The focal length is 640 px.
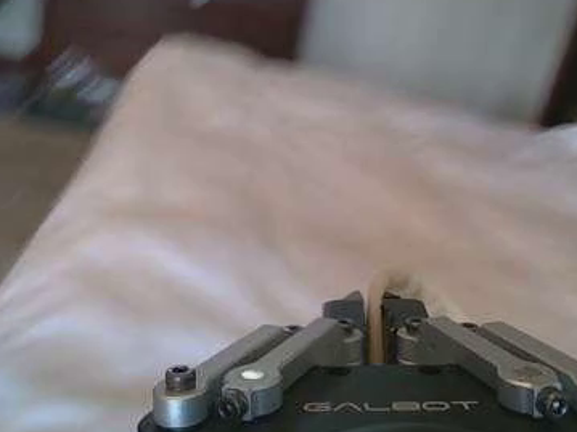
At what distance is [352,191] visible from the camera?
0.82m

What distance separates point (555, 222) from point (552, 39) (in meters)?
3.05

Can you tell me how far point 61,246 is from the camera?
56.6 centimetres

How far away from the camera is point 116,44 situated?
2819 millimetres

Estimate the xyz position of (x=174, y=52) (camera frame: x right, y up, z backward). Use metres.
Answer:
(-0.247, 0.358, -1.378)

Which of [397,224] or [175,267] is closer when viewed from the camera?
[175,267]

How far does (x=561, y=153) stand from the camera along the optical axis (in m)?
1.47

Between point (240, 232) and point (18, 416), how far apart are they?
11.39 inches

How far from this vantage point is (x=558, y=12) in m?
3.48

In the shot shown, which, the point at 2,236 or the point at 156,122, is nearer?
the point at 156,122

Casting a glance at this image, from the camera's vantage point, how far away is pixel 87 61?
283.5cm

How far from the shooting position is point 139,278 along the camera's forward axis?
526 millimetres

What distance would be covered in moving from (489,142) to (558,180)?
0.733 ft

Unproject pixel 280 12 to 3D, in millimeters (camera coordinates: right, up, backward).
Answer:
(-36, 936, -2854)

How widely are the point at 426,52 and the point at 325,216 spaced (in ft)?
9.91

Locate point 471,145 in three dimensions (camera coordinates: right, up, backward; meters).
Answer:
(0.376, 0.145, -1.270)

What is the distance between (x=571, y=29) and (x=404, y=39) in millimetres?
983

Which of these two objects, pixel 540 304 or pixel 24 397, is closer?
pixel 24 397

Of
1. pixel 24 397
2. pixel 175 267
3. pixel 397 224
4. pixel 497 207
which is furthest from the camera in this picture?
pixel 497 207

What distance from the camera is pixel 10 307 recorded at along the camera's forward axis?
0.49 metres

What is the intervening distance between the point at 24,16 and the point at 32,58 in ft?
1.50

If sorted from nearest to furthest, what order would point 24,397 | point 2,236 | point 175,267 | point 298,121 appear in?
1. point 24,397
2. point 175,267
3. point 298,121
4. point 2,236

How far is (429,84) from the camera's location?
3576mm
